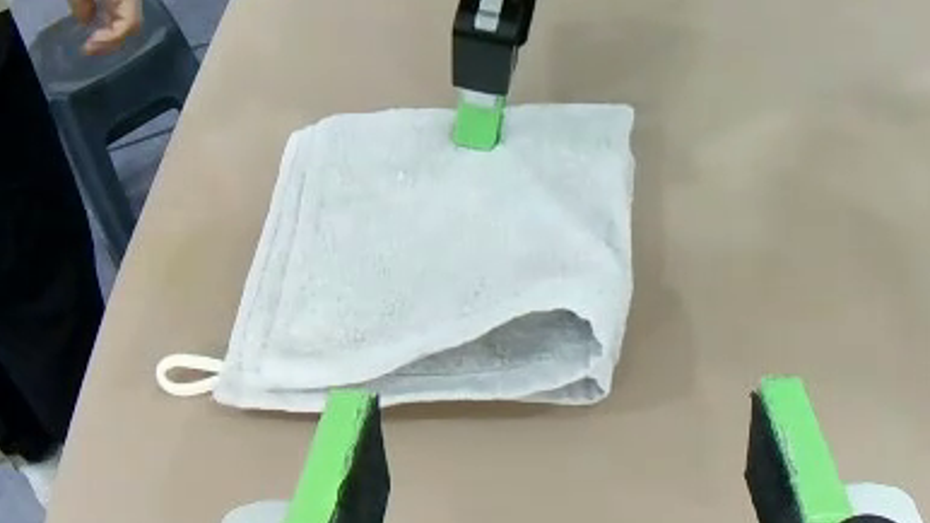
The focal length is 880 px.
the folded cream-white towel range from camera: 43.3 cm
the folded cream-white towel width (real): 19.0 cm
